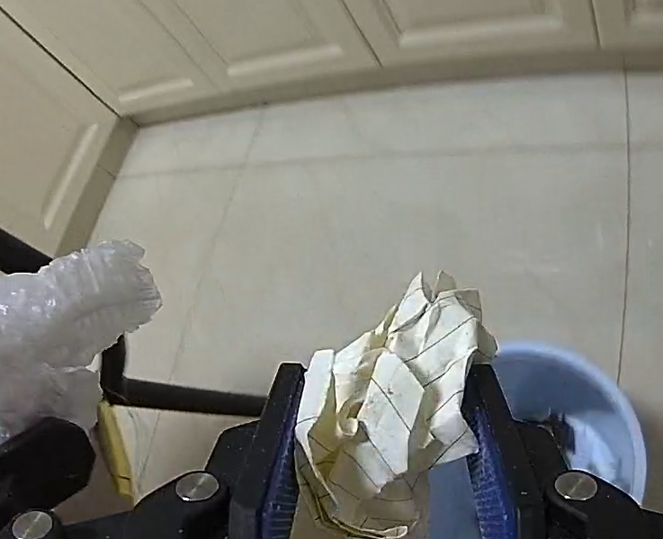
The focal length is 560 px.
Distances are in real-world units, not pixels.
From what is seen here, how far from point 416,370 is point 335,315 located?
2.637 ft

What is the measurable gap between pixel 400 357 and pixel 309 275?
855 mm

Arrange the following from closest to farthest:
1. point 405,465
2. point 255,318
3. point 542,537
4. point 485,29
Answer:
1. point 542,537
2. point 405,465
3. point 485,29
4. point 255,318

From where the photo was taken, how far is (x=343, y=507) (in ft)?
0.35

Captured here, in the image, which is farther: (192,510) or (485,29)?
(485,29)

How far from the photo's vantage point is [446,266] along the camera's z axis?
0.85 meters

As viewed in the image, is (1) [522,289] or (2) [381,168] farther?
(2) [381,168]

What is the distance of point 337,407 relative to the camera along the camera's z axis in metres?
0.11

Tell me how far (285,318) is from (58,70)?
0.88m

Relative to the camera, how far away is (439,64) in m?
0.94

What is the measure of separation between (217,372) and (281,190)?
1.216 feet

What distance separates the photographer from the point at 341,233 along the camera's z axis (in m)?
0.97

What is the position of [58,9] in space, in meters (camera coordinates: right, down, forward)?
(-0.616, -0.558, 1.024)

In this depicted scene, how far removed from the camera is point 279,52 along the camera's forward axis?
3.366 ft

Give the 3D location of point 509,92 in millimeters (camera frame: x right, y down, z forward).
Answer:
(317, -318, 928)

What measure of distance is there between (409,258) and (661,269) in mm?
394

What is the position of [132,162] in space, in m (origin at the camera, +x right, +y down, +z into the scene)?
(-0.532, -0.278, 1.396)

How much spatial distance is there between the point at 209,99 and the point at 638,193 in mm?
947

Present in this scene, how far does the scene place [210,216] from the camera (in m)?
1.15

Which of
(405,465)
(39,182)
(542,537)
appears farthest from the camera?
(39,182)

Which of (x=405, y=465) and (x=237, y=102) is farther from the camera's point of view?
(x=237, y=102)

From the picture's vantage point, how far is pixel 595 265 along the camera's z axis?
2.428 feet

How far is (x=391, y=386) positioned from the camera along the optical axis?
0.11 metres
